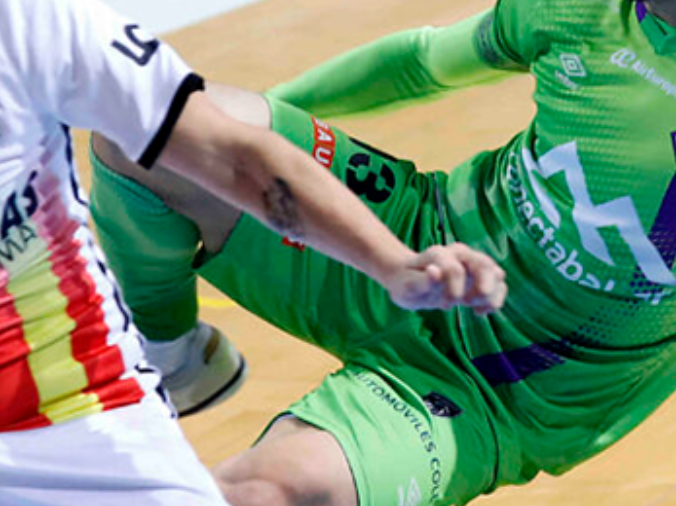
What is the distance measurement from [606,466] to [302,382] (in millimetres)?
1357

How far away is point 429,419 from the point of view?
10.1m

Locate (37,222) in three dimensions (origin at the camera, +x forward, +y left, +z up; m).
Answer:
(8.72, 0.50, 0.05)

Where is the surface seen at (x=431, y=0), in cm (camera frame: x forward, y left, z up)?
(2077, -37, 101)

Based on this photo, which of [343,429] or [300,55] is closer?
[343,429]

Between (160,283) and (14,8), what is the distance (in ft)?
7.87

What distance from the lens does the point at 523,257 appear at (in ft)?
33.9

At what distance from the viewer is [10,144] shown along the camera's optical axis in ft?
27.8

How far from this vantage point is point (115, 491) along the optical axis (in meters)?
8.57

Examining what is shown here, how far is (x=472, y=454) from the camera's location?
402 inches

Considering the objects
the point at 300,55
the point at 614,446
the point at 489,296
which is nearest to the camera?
the point at 489,296

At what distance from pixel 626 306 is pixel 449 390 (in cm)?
43

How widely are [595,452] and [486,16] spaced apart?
3.02 feet

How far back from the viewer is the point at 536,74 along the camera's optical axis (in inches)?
410

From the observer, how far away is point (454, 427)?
1019cm

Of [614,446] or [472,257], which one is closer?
[472,257]

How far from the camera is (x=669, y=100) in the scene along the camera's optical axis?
32.0 ft

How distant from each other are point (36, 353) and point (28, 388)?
2.6 inches

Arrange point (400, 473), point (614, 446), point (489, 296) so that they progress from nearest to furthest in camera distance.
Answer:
point (489, 296)
point (400, 473)
point (614, 446)

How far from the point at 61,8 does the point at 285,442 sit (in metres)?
1.71

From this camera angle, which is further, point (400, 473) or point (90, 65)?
point (400, 473)

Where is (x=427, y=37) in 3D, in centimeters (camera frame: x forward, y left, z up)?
(1091, -19, 45)

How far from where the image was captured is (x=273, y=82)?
59.7ft
